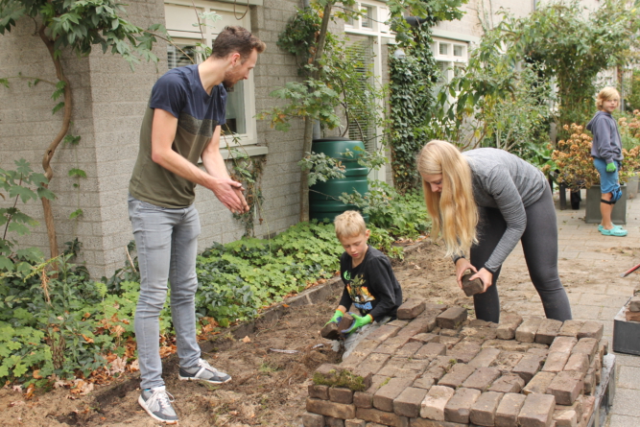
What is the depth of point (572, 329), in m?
3.215
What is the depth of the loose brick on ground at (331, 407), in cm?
271.8
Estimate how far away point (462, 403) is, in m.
2.459
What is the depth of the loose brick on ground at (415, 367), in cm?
290.1
